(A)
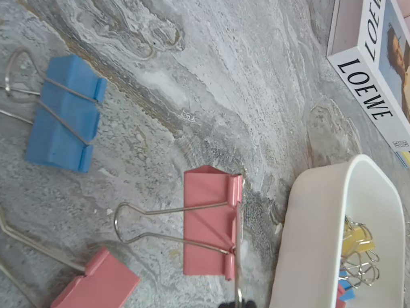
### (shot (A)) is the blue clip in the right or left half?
Left

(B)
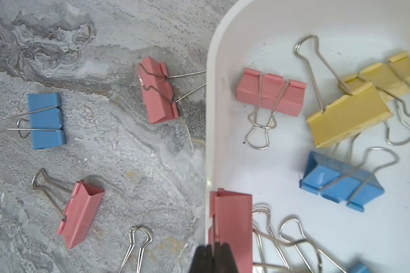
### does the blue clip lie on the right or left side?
Left

